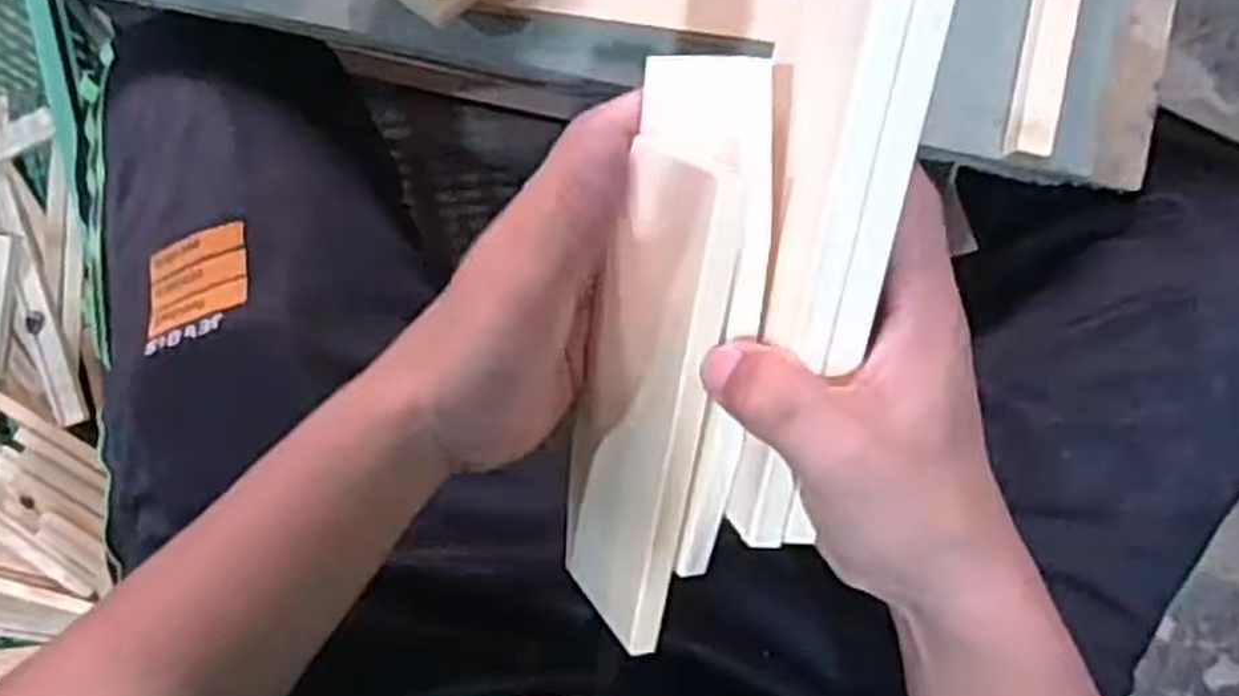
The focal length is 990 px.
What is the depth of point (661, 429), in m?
0.36
